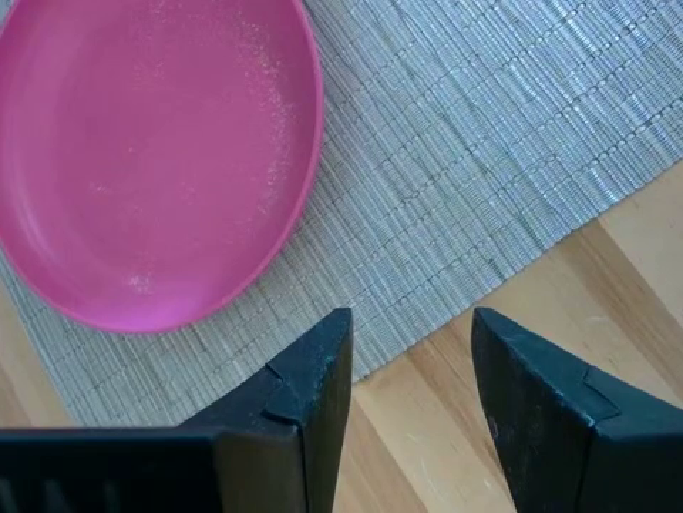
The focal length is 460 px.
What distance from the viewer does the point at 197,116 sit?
0.236 metres

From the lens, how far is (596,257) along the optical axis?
0.178 meters

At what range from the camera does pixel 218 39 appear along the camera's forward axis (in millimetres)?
231

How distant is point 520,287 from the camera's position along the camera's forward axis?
188 mm

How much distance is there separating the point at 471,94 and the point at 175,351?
19.1cm

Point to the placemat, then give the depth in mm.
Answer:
(538, 171), 184 mm

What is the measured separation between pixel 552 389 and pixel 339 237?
0.503ft

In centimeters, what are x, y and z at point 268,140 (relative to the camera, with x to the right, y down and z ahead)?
(-3.4, -5.5, 22.2)

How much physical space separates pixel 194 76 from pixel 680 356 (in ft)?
0.821

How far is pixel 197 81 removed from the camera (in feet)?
0.772

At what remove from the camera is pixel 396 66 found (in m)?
0.205

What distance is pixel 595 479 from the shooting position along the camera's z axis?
0.058 metres

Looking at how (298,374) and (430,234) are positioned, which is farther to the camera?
(430,234)

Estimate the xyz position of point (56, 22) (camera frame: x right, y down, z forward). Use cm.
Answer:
(-14.9, -12.3, 25.4)

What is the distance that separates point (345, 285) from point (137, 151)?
0.430 ft

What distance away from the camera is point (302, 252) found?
0.725 ft

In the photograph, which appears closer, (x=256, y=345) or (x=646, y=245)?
(x=646, y=245)

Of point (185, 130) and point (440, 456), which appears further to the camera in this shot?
point (185, 130)
